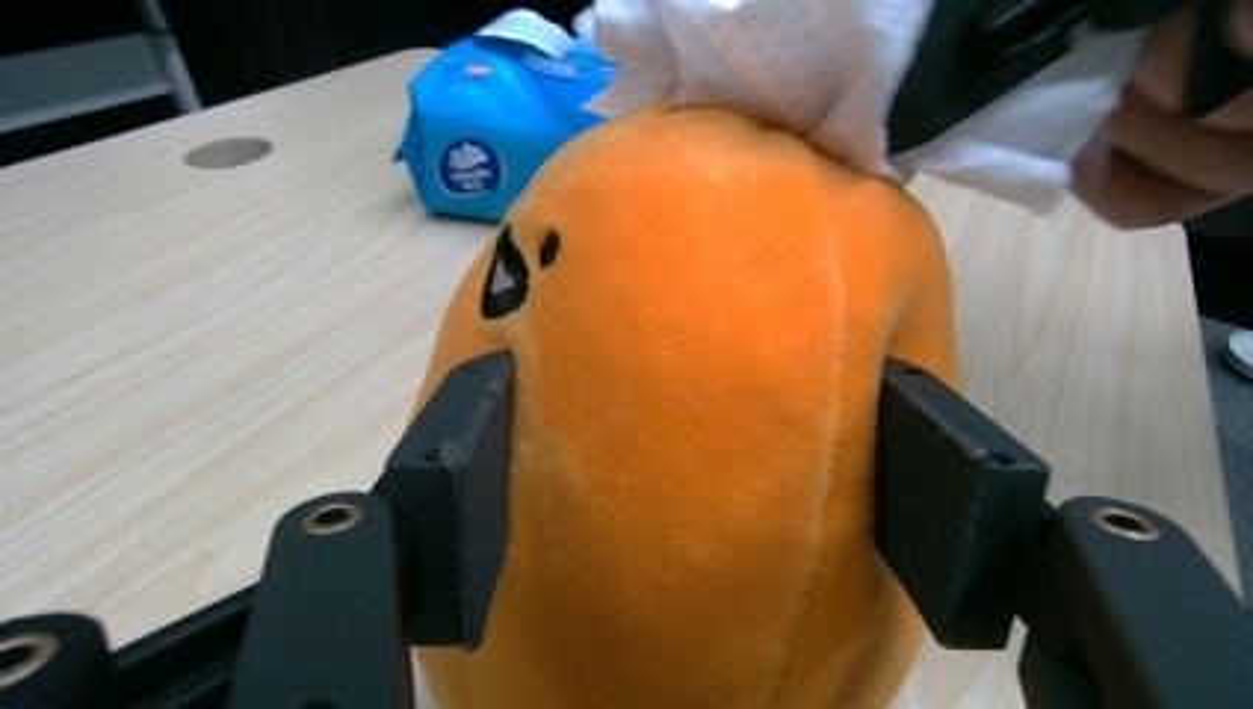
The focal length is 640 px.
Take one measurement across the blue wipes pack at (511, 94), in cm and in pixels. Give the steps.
Physical size ≈ 11.1 cm
Opposite edges: (417, 187), (570, 38)
Apparent size = √((570 − 417)² + (187 − 38)²) = 214 px
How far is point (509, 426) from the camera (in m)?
0.085
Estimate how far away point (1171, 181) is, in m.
0.153
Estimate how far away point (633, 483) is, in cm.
7.6
